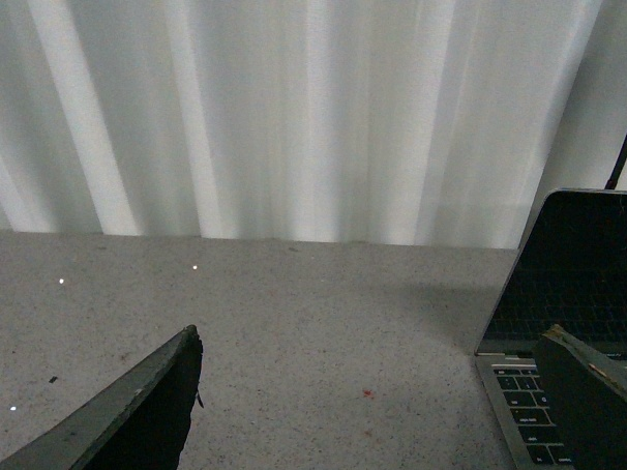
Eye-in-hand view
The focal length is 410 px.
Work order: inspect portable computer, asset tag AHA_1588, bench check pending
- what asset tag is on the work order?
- The asset tag is AHA_1588.
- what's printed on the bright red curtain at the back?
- Curtain is white and plain, no print
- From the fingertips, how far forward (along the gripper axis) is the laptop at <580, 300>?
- About 23.1 cm.
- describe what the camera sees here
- An open laptop sits at the right of a speckled grey-brown surface with a white curtain behind it, and two dark gripper fingers show at the bottom corners.
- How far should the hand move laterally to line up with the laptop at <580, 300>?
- 22.5 cm right.
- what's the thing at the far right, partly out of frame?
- An open laptop
